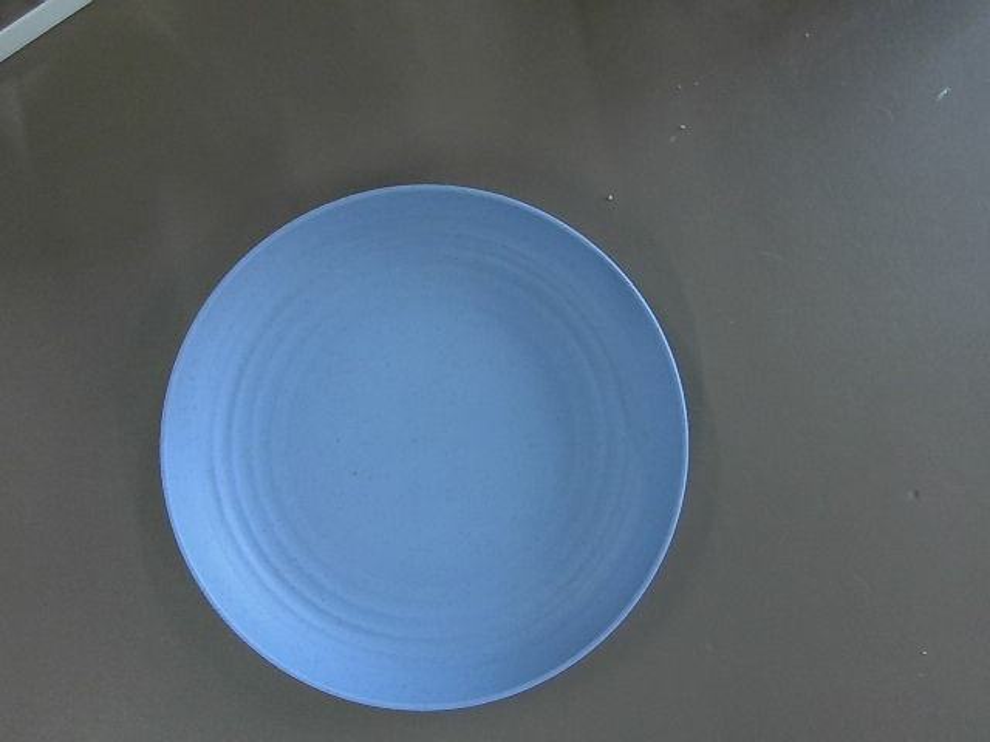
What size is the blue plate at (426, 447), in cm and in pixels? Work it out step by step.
Actual size: about 23.4 cm
Edges: (425, 184), (425, 710)
Size in pixels = 710 - 184 = 526 px
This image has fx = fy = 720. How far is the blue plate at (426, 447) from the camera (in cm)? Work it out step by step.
Depth = focal length * actual size / size in pixels = 720 * 23.4 / 526 = 32.0 cm
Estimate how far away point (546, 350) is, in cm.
33.5
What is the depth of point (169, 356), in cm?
32.9
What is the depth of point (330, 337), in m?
0.327
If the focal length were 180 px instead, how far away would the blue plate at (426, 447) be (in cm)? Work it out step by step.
Depth = focal length * actual size / size in pixels = 180 * 23.4 / 526 = 8.0 cm
